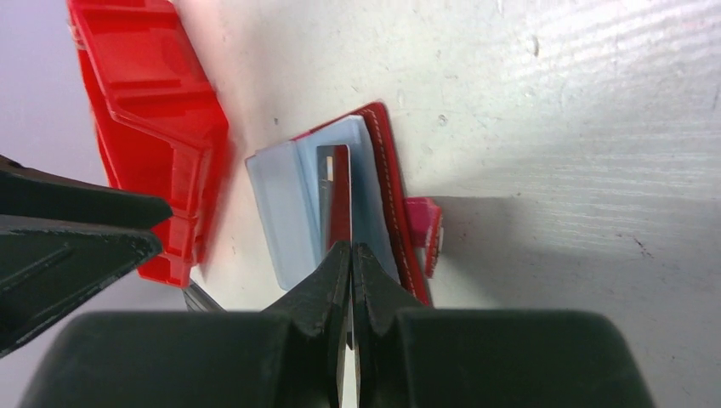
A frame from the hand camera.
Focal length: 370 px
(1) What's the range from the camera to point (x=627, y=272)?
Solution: roughly 9 centimetres
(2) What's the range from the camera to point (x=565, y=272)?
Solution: roughly 11 centimetres
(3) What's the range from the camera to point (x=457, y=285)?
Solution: roughly 14 centimetres
